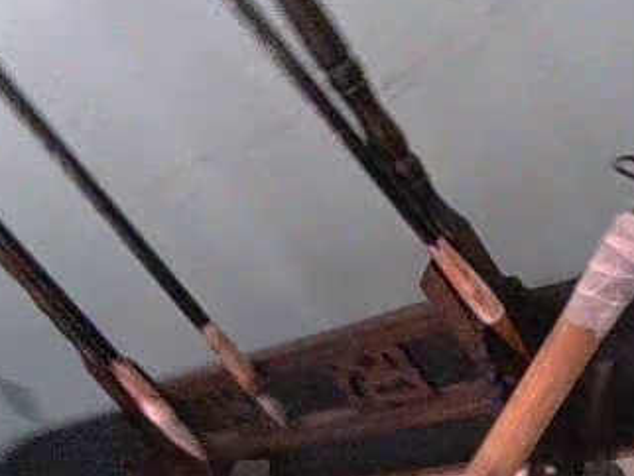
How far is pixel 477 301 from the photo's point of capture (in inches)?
10.92

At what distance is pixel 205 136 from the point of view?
1.777ft

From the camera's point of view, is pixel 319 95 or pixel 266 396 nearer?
pixel 319 95

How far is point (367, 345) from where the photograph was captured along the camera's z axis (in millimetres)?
341

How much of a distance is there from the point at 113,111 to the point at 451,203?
0.830 ft

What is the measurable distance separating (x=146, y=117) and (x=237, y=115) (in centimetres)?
7.7

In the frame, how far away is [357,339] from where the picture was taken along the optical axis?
34.2cm

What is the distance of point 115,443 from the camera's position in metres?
0.740

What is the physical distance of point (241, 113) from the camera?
0.515m

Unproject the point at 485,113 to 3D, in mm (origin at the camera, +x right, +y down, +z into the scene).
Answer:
(96, -71, 434)

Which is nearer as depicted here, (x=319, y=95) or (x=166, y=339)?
(x=319, y=95)

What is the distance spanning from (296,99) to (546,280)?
195 mm

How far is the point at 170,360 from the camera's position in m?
0.734

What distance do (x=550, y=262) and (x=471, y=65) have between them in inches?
5.40

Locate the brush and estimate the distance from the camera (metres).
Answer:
(542, 380), 0.215 metres

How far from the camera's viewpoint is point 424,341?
0.331 metres

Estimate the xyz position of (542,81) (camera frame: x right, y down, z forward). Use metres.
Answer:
(0.121, -0.084, 0.407)

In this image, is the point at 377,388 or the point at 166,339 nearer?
the point at 377,388
